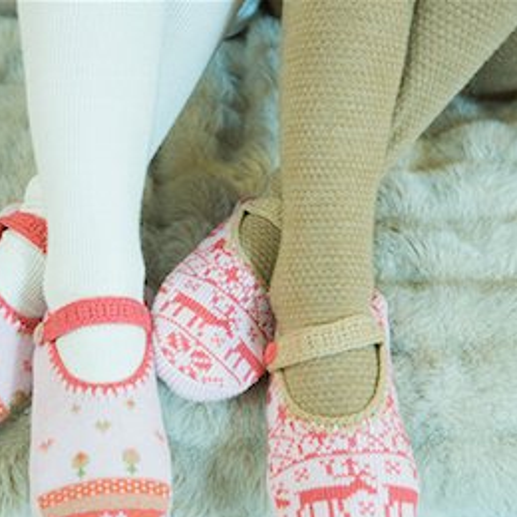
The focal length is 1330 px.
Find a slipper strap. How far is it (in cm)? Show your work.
Position in the image: (323, 341)
Opposite edges: (265, 356), (380, 327)
Size in pixels = √((380 - 265)² + (356 - 327)²) = 119 px
Real size ≈ 7.9 cm
Depth = focal length × real size / size in pixels = 1330 × 7.9 / 119 = 88.3 cm
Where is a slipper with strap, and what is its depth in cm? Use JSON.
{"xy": [343, 460], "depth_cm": 85.0}
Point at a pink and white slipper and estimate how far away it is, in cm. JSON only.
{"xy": [98, 452], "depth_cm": 85.5}
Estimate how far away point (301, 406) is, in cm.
87.9
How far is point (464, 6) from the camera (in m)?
0.88
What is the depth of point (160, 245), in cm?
103.3
